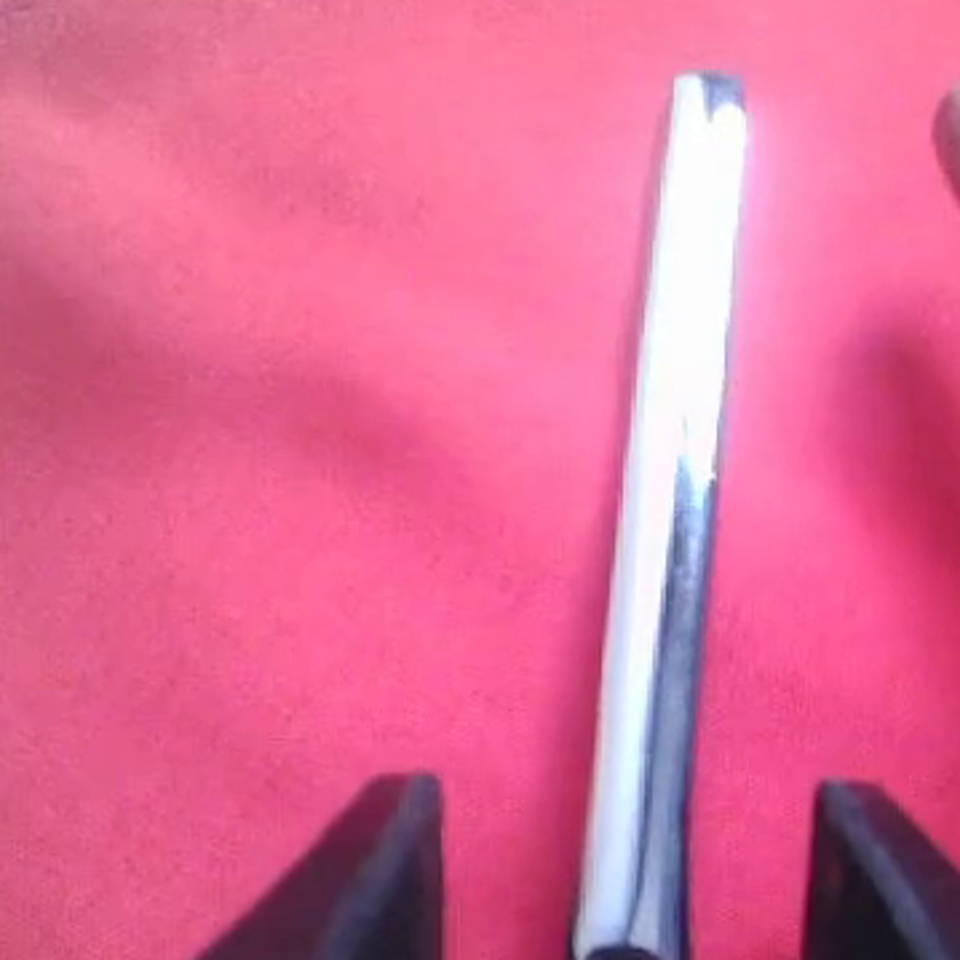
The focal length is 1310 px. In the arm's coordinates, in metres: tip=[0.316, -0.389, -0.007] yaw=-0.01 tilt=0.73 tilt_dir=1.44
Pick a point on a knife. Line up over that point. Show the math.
Knife: pixel (680, 421)
Where the gripper would land: (639, 878)
Gap right in the picture ≈ 0.005 m
Gap up in the picture ≈ 0.048 m
Picture right, in the arm's axes = (cos(yaw), sin(yaw)) = (cos(-0.01), sin(-0.01)) = (1.000, -0.010)
Picture up, in the arm's axes = (-sin(yaw), cos(yaw)) = (0.010, 1.000)
Move = gap right × picture right + gap up × picture up = 0.005 × (1.000, -0.010) + 0.048 × (0.010, 1.000) = (0.005, 0.048) m
Target = tip + move = (0.316, -0.389) + (0.005, 0.048) = (0.321, -0.341) m
Length of the move = √(0.005² + 0.048²) = 0.048 m
Lined up before moving (within 0.02 m)? 0.048 ≥ 0.02, so no
